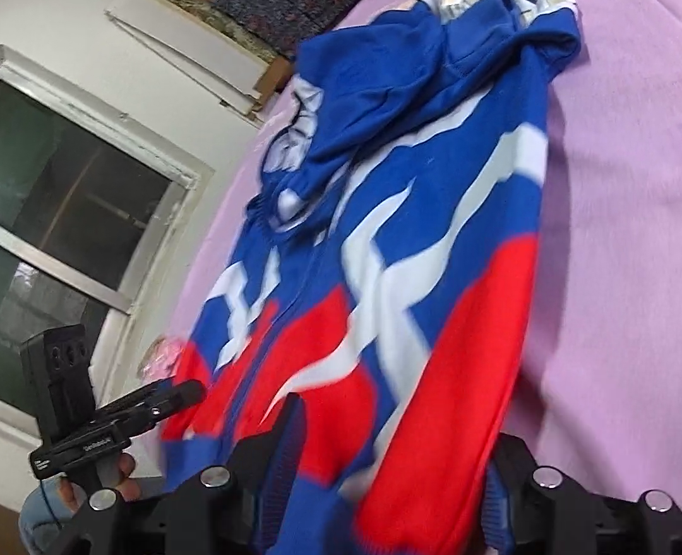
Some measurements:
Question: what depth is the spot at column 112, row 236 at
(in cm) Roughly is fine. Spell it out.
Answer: one hundred twenty-eight centimetres

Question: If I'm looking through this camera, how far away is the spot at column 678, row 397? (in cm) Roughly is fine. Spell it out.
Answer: eight centimetres

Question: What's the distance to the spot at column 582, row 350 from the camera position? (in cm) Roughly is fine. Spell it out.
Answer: eleven centimetres

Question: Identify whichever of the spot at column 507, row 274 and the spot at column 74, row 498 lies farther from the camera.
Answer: the spot at column 74, row 498

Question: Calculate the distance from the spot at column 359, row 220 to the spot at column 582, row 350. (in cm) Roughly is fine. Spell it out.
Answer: fifteen centimetres

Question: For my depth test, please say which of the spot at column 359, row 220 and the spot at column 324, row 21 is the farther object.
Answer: the spot at column 324, row 21

